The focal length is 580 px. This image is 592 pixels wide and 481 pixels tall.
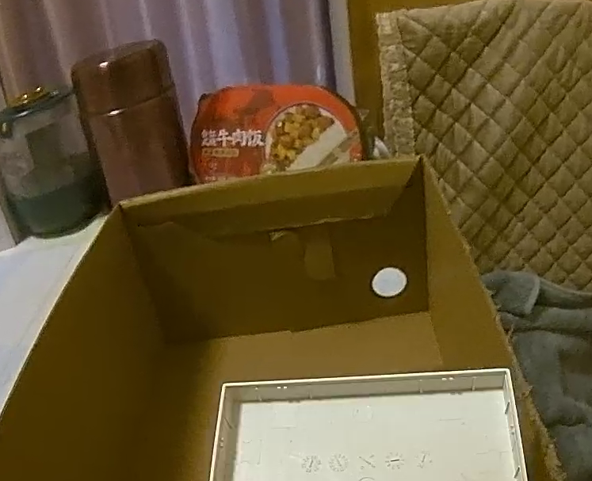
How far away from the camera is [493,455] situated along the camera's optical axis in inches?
5.13

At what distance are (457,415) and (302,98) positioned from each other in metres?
0.49

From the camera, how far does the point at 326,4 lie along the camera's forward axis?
1386 millimetres

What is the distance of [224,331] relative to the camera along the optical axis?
45.5cm

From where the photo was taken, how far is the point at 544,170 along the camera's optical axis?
2.195 ft

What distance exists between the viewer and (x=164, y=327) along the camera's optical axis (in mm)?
454

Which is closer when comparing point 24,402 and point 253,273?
point 24,402

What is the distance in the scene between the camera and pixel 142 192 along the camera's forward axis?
65.7 cm

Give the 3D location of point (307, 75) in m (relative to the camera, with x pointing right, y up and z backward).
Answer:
(0.021, 0.435, -1.523)

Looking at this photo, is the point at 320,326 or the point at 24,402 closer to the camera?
the point at 24,402

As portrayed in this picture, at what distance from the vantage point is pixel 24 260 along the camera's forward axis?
65.2 cm

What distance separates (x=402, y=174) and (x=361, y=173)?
2.7cm

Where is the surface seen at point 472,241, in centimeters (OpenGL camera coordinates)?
(21.0, 0.3, -69.3)

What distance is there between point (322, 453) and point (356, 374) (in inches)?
10.56

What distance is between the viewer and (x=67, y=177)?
0.67m

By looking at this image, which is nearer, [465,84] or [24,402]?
[24,402]

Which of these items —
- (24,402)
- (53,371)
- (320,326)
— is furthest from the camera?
(320,326)

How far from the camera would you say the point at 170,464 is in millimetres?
356

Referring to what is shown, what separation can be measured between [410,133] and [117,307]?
406 millimetres

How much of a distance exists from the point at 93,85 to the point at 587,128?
55.9 centimetres

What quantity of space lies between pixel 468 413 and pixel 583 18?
620mm

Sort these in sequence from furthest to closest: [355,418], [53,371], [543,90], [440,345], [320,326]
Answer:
1. [543,90]
2. [320,326]
3. [440,345]
4. [53,371]
5. [355,418]

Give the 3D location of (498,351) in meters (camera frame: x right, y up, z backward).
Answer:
(0.082, -0.044, -0.229)
